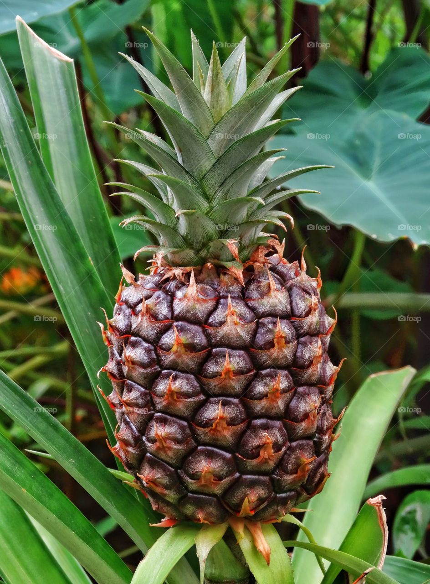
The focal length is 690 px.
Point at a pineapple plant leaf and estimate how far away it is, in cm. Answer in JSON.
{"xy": [68, 148], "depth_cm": 43.0}
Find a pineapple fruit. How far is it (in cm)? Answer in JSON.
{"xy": [221, 311], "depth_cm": 34.5}
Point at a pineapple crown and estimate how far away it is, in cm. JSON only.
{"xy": [212, 158], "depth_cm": 36.2}
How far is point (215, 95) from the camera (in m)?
0.36
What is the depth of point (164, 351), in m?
0.34
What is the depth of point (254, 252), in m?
0.38
